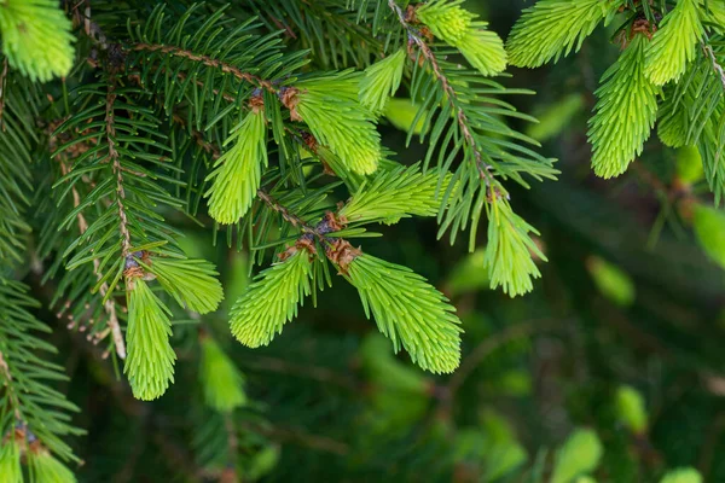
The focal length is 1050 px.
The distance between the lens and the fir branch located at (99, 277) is 31 centimeters.
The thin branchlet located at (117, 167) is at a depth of 28 centimeters.
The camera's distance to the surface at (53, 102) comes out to 30 centimeters.
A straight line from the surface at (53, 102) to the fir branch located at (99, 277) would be 5 centimeters long.
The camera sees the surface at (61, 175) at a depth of 31 centimeters.
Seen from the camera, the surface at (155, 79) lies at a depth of 28 centimeters.
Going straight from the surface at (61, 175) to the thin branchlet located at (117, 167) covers 4 centimeters.
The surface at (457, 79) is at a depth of 27 centimeters.
